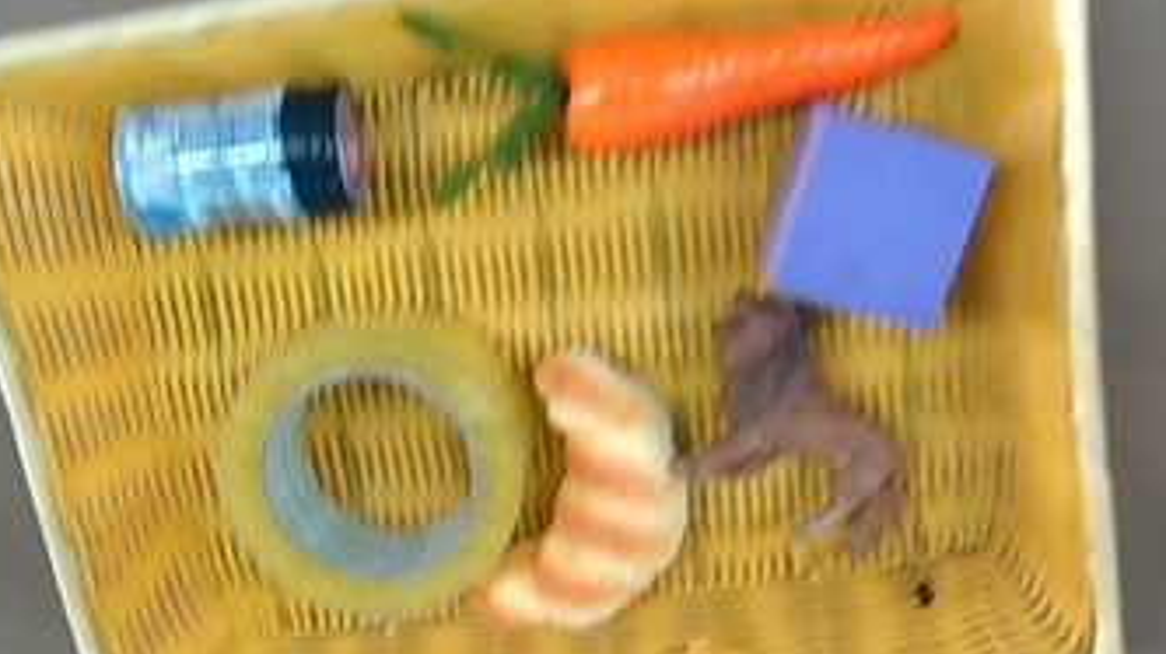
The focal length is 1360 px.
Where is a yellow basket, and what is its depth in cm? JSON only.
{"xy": [127, 340], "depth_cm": 52.5}
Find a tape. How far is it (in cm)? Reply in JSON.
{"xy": [320, 550], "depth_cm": 50.8}
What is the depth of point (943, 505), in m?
0.537
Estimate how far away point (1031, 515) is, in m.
0.517
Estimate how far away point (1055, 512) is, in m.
0.499
